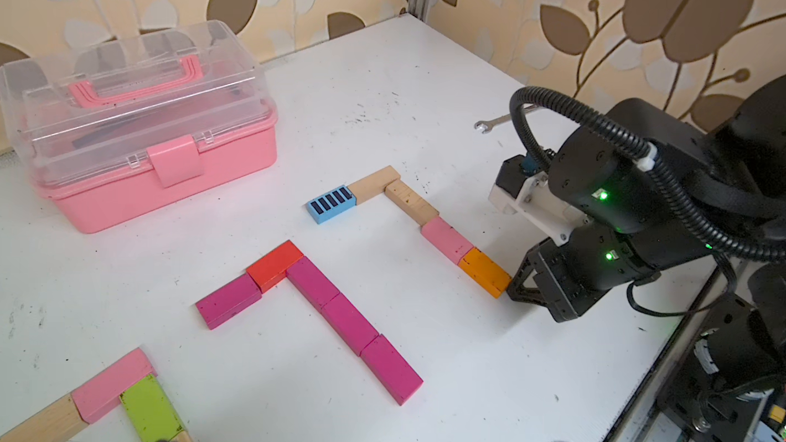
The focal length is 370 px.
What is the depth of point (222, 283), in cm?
40.3
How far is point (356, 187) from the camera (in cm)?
48.8
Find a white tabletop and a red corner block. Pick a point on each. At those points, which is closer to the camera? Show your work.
White tabletop: pixel (408, 93), depth ≈ 63.5 cm
Red corner block: pixel (277, 264), depth ≈ 40.6 cm
Comparison: 40.6 < 63.5
Closer to the camera: red corner block
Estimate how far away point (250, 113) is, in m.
0.441
